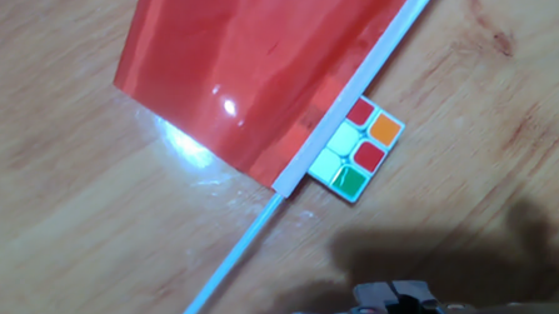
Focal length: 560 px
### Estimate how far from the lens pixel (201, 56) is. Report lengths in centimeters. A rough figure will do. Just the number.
37

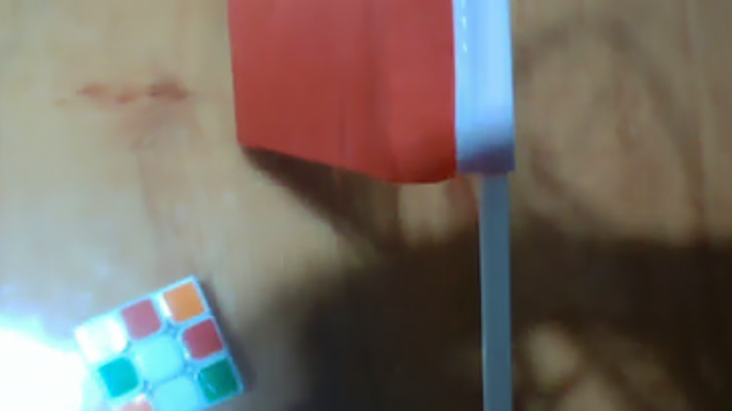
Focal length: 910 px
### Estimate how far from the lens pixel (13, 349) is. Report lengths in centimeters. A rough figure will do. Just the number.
42

